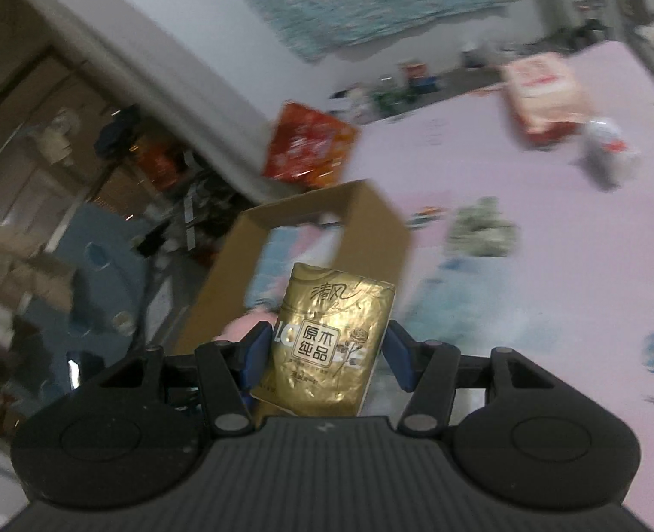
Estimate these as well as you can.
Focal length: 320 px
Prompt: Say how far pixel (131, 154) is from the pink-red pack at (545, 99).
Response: 2672 mm.

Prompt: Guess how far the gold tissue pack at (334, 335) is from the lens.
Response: 115 mm.

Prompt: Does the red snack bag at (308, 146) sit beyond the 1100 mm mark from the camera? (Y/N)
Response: Y.

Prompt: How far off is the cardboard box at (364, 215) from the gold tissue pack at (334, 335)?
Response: 232 mm.

